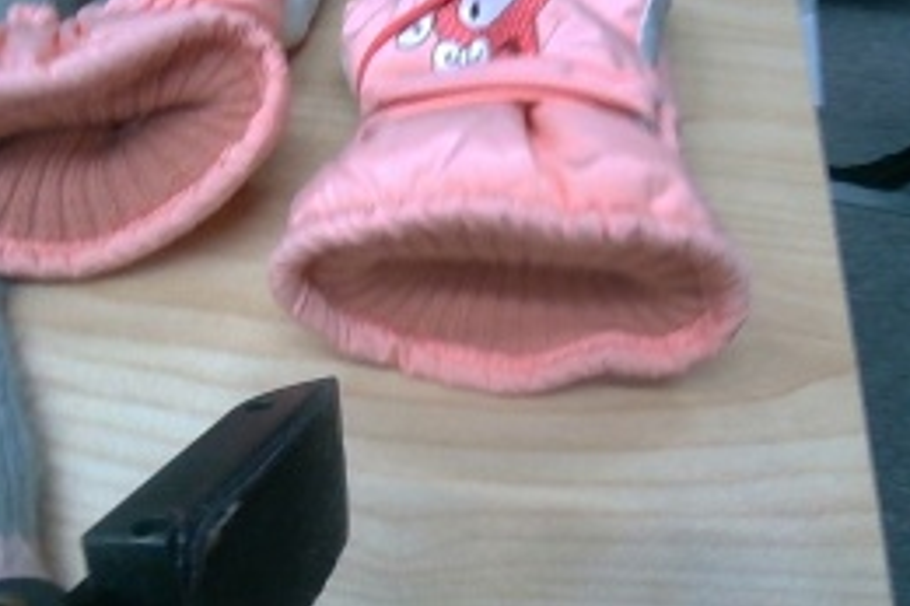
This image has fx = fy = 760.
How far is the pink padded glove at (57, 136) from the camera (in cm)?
17.6
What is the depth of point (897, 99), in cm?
141.1
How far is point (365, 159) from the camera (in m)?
0.153
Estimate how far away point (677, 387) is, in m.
0.185
